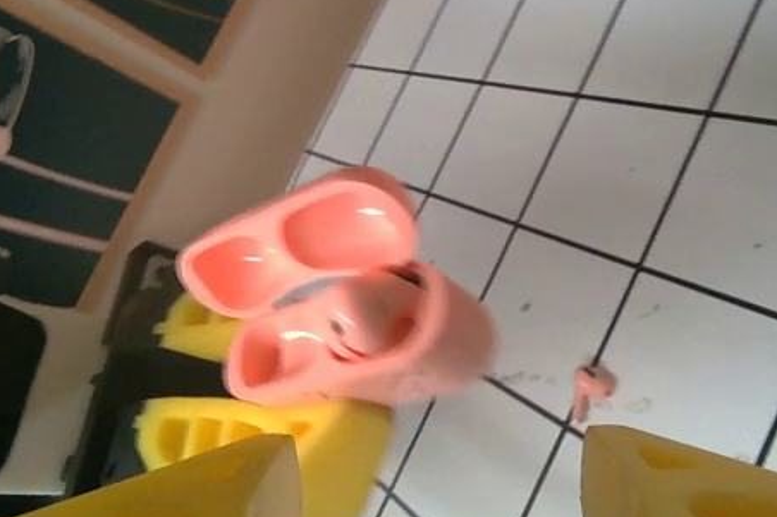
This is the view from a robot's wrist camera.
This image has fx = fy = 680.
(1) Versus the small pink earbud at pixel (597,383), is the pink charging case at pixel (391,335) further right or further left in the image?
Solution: Left.
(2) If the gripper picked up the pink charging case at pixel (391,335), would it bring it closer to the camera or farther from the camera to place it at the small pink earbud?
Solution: Farther.
